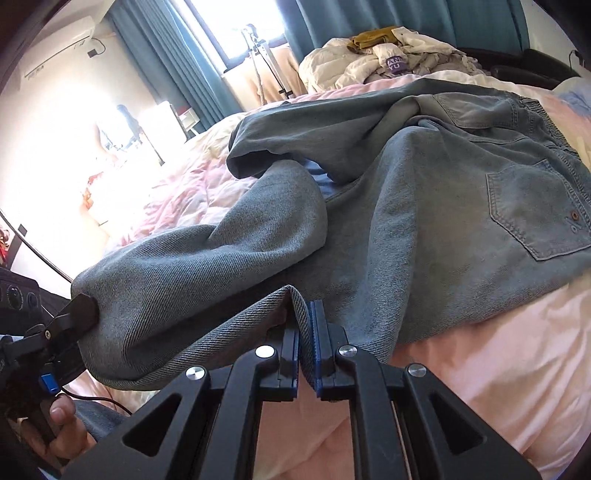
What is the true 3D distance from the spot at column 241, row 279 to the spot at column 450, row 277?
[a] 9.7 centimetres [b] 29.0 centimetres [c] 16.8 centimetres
c

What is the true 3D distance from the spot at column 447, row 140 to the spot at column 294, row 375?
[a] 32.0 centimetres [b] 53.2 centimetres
a

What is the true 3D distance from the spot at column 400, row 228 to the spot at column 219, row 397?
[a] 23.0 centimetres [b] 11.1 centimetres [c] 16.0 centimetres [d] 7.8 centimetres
c

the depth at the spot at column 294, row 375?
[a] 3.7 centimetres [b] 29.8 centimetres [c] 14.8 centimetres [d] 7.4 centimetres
d

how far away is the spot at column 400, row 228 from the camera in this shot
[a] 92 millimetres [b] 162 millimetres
b

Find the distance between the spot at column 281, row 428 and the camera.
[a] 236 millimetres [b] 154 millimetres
b

